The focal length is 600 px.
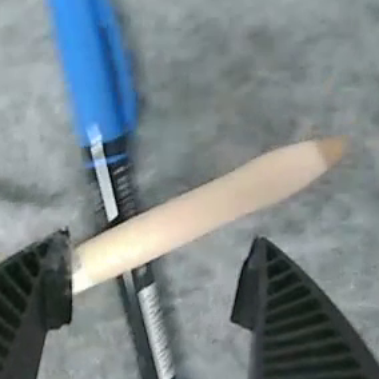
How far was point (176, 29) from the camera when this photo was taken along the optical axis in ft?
0.50

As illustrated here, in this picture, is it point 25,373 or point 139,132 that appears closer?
point 25,373

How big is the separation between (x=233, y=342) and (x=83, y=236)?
52 mm

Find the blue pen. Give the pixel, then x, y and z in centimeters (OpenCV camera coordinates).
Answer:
[95,83], at (-2.3, -2.6, 14.5)

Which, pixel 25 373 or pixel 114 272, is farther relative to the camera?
pixel 114 272

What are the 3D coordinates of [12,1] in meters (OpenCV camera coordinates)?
(-0.046, -0.049, 0.150)

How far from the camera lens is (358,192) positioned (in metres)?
0.16

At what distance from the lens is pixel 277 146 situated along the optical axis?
161 millimetres

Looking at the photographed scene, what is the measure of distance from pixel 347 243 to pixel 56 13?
0.318ft

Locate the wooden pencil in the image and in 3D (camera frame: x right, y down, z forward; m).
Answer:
(214, 199), at (0.006, 0.002, 0.143)

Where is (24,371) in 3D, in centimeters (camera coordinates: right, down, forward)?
(-2.9, 3.2, 10.5)

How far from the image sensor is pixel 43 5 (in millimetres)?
150

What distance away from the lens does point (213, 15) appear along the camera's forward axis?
151 mm

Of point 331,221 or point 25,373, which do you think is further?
point 331,221

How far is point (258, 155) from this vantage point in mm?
161

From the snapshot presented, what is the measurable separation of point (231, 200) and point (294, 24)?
0.156 ft

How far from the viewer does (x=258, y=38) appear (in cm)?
15.3

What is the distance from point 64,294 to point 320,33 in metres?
0.09

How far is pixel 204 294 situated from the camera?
17.2 centimetres
